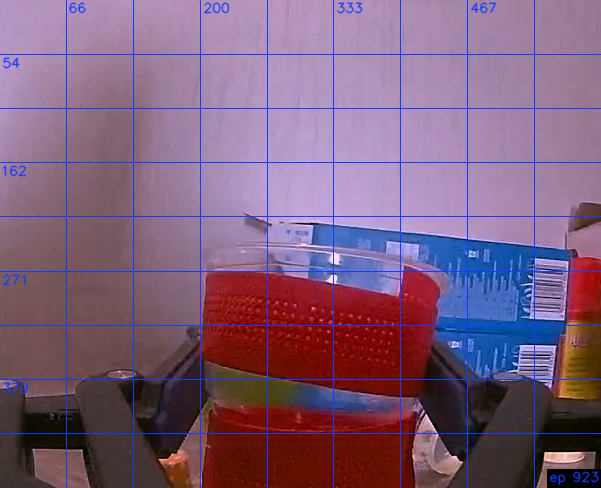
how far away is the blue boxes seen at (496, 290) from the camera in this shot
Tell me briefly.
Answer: It's about 58.5 cm away.
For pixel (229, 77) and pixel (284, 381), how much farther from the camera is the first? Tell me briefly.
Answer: Close to 74.7 cm.
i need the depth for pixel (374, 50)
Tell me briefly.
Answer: Roughly 87.9 cm from the viewpoint.
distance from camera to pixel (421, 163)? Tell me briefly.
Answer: I'd estimate 86.6 cm.
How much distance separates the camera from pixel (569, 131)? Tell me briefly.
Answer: Somewhere near 88.6 cm.
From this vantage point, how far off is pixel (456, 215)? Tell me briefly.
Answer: It's 86.2 cm away.
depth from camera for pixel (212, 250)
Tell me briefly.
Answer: Around 83.5 cm.
